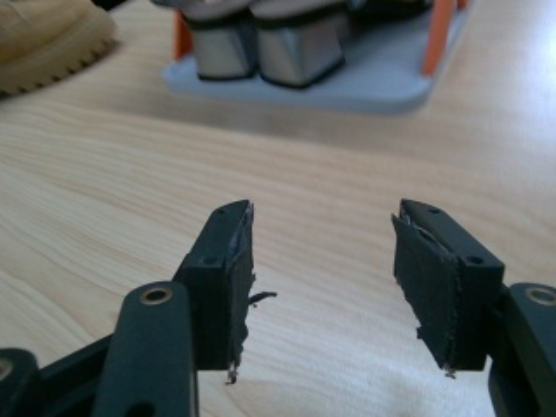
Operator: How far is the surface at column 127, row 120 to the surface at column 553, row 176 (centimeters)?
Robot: 31.3 cm
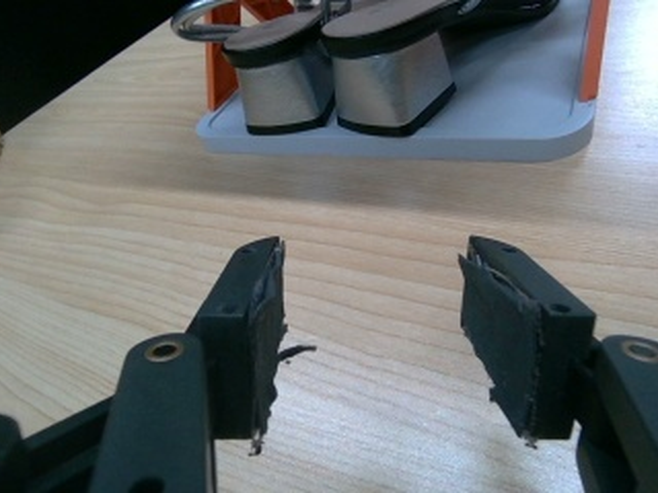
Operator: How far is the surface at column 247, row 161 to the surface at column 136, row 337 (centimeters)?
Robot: 12.7 cm
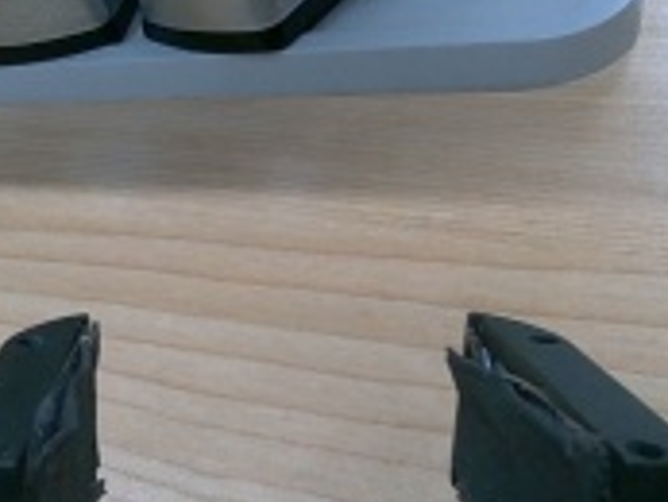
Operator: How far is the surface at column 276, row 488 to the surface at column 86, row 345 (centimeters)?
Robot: 6.2 cm
